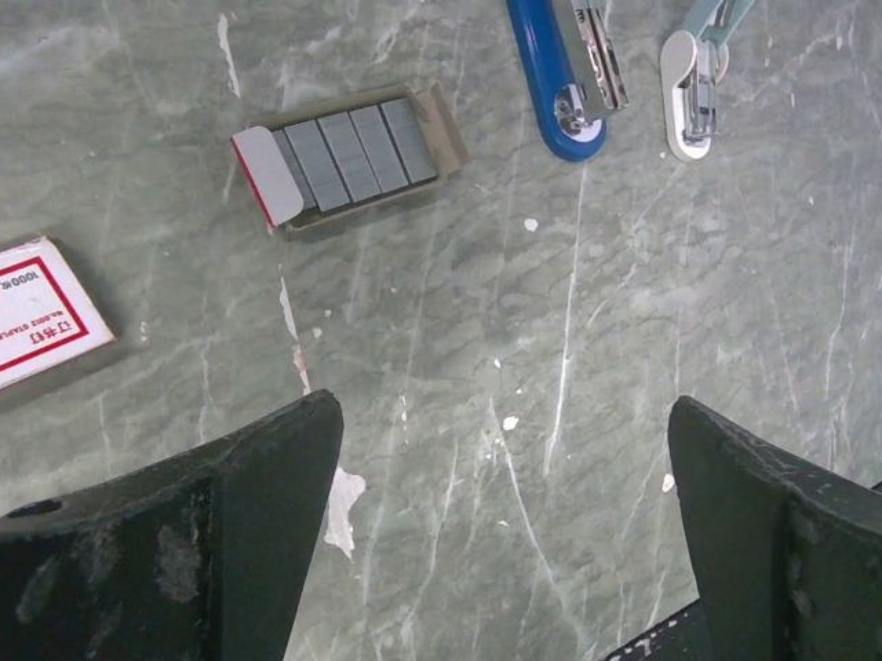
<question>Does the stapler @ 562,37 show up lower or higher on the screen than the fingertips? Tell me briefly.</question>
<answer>In the picture, the stapler @ 562,37 appears higher than the fingertips.</answer>
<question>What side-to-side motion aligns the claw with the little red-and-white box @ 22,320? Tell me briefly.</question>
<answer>Estimate: 0.146 m left.</answer>
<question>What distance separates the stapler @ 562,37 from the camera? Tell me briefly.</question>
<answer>Somewhere near 0.276 m.</answer>
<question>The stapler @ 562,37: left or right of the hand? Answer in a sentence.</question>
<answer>I'm going with right.</answer>
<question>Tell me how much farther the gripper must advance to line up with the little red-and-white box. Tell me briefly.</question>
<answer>0.033 m in the pointing direction.</answer>
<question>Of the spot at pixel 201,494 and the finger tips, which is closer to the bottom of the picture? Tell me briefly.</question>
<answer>The spot at pixel 201,494 is nearer the bottom of the picture than the finger tips.</answer>
